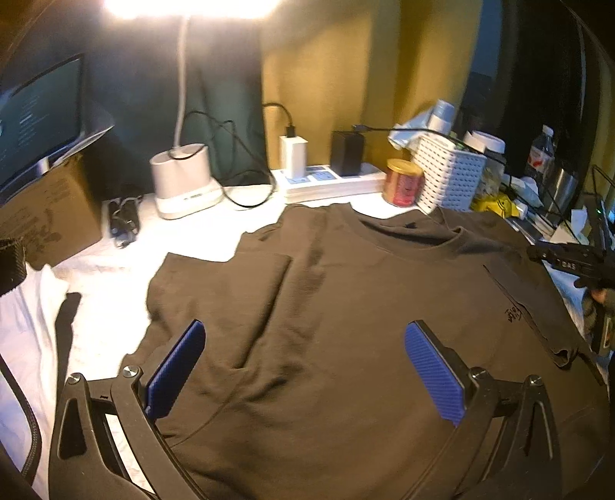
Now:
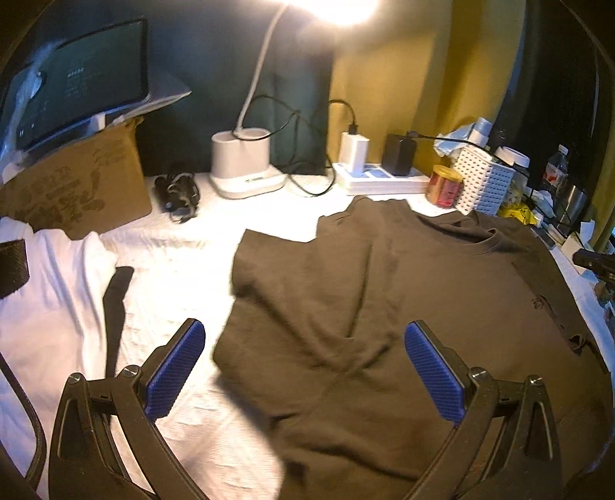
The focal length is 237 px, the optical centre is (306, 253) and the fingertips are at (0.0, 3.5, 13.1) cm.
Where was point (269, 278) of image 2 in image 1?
[175, 304]
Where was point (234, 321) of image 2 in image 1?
[144, 345]
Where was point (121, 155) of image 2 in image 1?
[66, 191]
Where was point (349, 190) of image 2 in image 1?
[287, 198]
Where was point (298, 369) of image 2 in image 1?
[190, 394]
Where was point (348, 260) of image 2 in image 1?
[259, 281]
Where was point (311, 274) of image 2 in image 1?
[220, 297]
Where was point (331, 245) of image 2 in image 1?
[246, 264]
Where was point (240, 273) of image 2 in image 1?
[152, 299]
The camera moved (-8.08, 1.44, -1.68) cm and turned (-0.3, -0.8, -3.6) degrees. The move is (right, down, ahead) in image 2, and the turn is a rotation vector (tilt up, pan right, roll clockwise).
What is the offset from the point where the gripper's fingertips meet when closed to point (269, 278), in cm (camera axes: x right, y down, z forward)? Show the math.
Same point in image 1: (175, 304)
Lens distortion: too large to triangulate
Depth ~ 19.4 cm
Right of the camera = (x - centre x) * depth / focal length = (269 - 306) * 19.4 / 237 = -3.0 cm
Down from the camera = (y - centre y) * depth / focal length = (278 - 253) * 19.4 / 237 = 2.0 cm
From the fingertips = (right, down, depth) - fingertips = (-3.0, 2.0, 19.4) - (0.0, 3.5, 13.1) = (-3.0, -1.5, 6.3) cm
Between the fingers? no
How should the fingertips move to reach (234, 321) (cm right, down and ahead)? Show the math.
Same point in image 1: (144, 345)
Lens distortion: too large to triangulate
Depth ~ 17.2 cm
Right of the camera ~ -5.6 cm
Down from the camera ~ 5.3 cm
From the fingertips = (right, down, depth) - fingertips = (-5.6, 5.3, 17.2) - (0.0, 3.5, 13.1) = (-5.6, 1.8, 4.1) cm
Between the fingers? no
